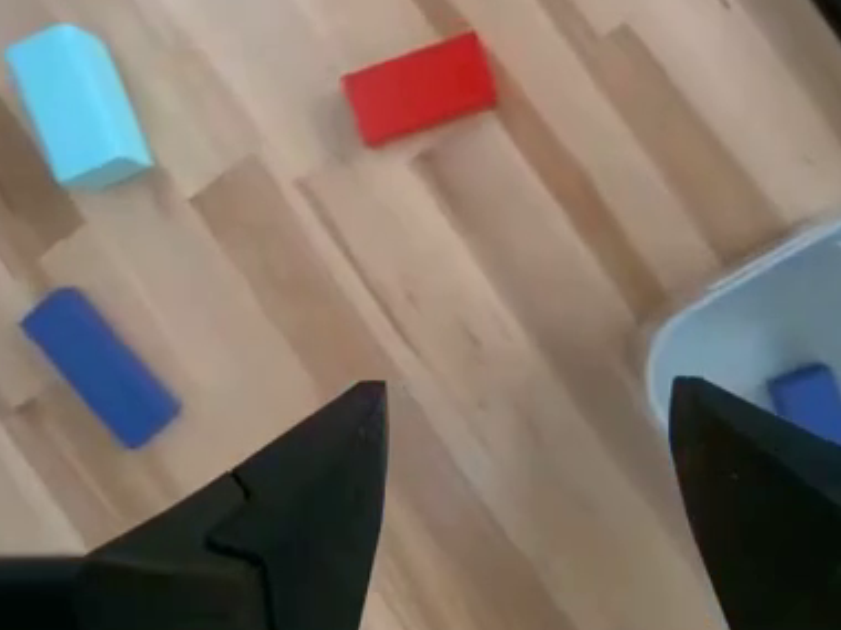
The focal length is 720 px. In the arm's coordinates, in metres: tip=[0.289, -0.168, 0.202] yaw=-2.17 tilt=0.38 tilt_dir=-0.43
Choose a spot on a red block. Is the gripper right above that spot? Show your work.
Red block: at (419, 85)
Going straight down, the gripper lands at: (523, 334)
Error right in the image ~ -0.045 m
Error up in the image ~ 0.107 m
Image right, in the arm's axes = (cos(yaw), sin(yaw)) = (cos(-2.17), sin(-2.17)) = (-0.564, -0.826)
Image up, in the arm's axes = (-sin(yaw), cos(yaw)) = (0.826, -0.564)
Move = error right * image right + error up * image up = -0.045 * (-0.564, -0.826) + 0.107 * (0.826, -0.564) = (0.114, -0.023) m
New position = tip + move = (0.289, -0.168) + (0.114, -0.023) = (0.403, -0.191) m
Length of the move = sqrt(0.114**2 + (-0.023)**2) = 0.116 m
Lined up (within 0.02 m)? 0.116 >= 0.02, so no
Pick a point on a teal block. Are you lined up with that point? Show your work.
Teal block: at (80, 102)
Going straight down, the gripper lands at: (523, 334)
Error right in the image ~ -0.183 m
Error up in the image ~ 0.096 m
Image right, in the arm's axes = (cos(yaw), sin(yaw)) = (cos(-2.17), sin(-2.17)) = (-0.564, -0.826)
Image up, in the arm's axes = (-sin(yaw), cos(yaw)) = (0.826, -0.564)
Move = error right * image right + error up * image up = -0.183 * (-0.564, -0.826) + 0.096 * (0.826, -0.564) = (0.183, 0.097) m
New position = tip + move = (0.289, -0.168) + (0.183, 0.097) = (0.472, -0.071) m
Length of the move = sqrt(0.183**2 + 0.097**2) = 0.207 m
Lined up (within 0.02 m)? 0.207 >= 0.02, so no
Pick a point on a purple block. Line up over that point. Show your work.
Purple block: at (102, 365)
Going straight down, the gripper lands at: (523, 334)
Error right in the image ~ -0.184 m
Error up in the image ~ -0.014 m
Image right, in the arm's axes = (cos(yaw), sin(yaw)) = (cos(-2.17), sin(-2.17)) = (-0.564, -0.826)
Image up, in the arm's axes = (-sin(yaw), cos(yaw)) = (0.826, -0.564)
Move = error right * image right + error up * image up = -0.184 * (-0.564, -0.826) + (-0.014) * (0.826, -0.564) = (0.092, 0.160) m
New position = tip + move = (0.289, -0.168) + (0.092, 0.160) = (0.381, -0.008) m
Length of the move = sqrt(0.092**2 + 0.160**2) = 0.185 m
Already lined up (within 0.02 m)? 0.185 >= 0.02, so no
